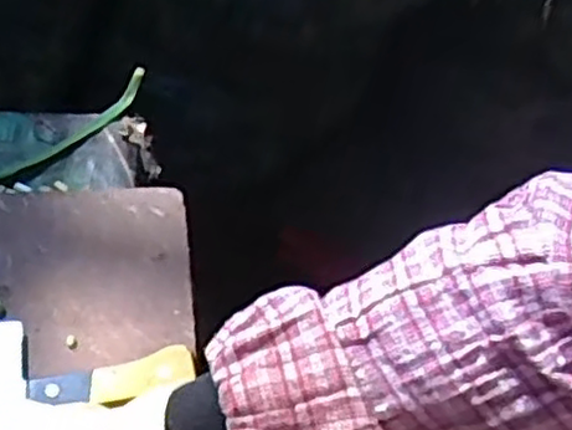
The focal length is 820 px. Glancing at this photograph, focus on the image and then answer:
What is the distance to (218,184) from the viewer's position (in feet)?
3.158

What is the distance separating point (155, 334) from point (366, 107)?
18.57 inches

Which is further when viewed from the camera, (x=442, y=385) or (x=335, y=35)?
(x=335, y=35)

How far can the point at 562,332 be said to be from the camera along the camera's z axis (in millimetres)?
333

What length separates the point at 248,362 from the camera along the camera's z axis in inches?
13.92

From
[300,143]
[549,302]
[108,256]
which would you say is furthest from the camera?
[300,143]

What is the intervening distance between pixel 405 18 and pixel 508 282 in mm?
545

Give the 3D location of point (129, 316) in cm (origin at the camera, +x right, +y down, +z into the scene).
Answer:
(-9.8, 6.4, 51.2)

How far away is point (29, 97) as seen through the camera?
89.7 cm

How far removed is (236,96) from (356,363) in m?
0.585

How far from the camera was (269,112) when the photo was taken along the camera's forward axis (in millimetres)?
910

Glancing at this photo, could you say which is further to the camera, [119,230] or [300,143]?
[300,143]

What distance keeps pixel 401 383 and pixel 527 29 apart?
581 mm

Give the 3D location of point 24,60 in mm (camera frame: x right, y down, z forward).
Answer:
(-287, -169, 863)

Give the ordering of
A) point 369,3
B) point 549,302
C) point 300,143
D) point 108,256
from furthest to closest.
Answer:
point 300,143, point 369,3, point 108,256, point 549,302

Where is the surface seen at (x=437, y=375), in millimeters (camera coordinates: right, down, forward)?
(58, 63, 340)

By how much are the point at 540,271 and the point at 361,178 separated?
2.076ft

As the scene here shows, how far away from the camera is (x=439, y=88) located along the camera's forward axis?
88.5cm

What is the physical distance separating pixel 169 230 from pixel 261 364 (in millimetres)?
220

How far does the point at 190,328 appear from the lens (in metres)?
0.513

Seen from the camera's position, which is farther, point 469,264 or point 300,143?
point 300,143

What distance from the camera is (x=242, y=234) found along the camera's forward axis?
0.994 meters

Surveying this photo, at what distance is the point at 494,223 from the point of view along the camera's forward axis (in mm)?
351
